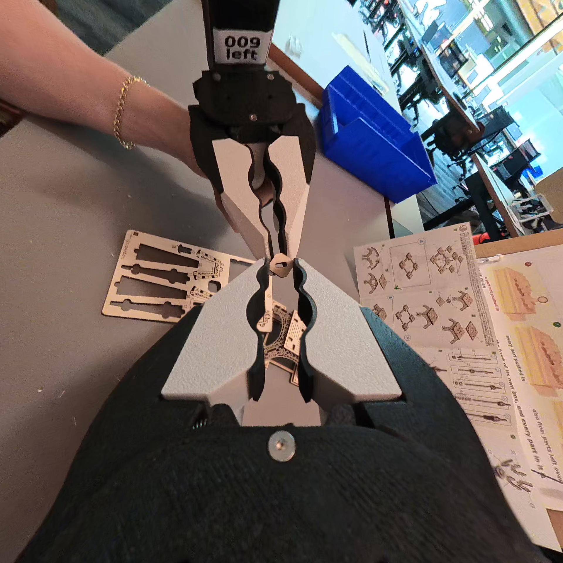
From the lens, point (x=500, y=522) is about 43mm away.
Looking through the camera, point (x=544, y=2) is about 3904mm away.
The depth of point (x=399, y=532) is 39mm.
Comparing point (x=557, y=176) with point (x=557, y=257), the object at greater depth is point (x=557, y=176).
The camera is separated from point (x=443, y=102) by 4741mm.
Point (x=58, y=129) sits 243mm from the camera.
